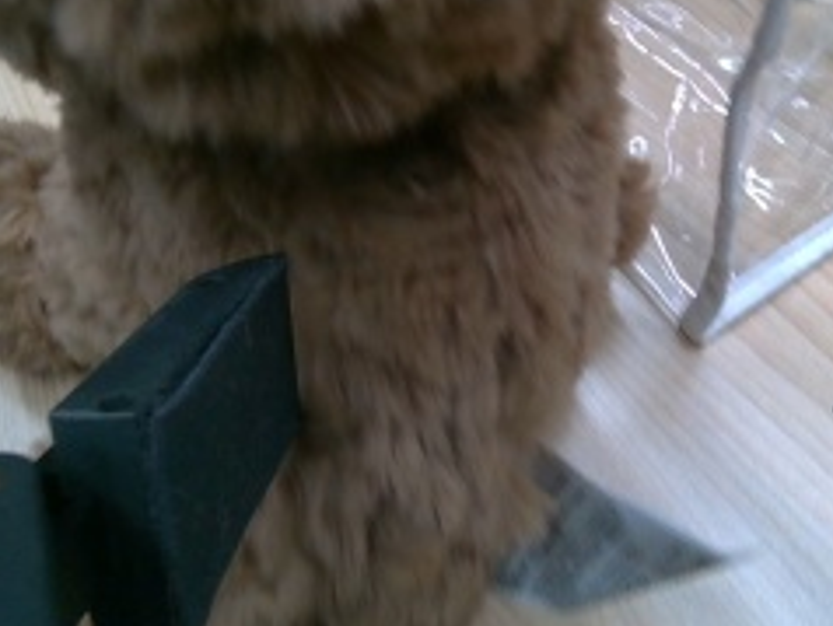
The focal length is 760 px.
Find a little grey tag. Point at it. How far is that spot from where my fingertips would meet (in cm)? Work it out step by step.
Where the fingertips would meet: pixel (569, 285), depth ≈ 11.2 cm
Little grey tag: pixel (607, 550), depth ≈ 19.7 cm
Ahead = object depth - fingertip depth = 19.7 - 11.2 = 8.5 cm
Right of the fingertips ≈ 1.7 cm
Down from the fingertips ≈ 7.4 cm
Distance = √(ahead² + right² + down²) = √(8.5² + 1.7² + 7.4²) = 11.4 cm
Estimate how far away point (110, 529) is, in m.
0.06
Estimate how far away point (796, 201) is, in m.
0.28
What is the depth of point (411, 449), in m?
0.13
